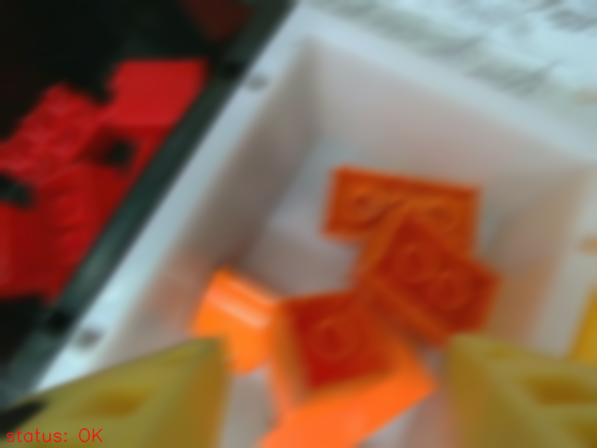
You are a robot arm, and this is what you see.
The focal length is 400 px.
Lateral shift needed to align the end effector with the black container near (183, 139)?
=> Left: 4.6 cm
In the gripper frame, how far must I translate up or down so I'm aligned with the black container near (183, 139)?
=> Up: 3.7 cm
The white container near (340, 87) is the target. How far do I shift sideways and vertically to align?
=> Right: 0.2 cm and up: 4.6 cm
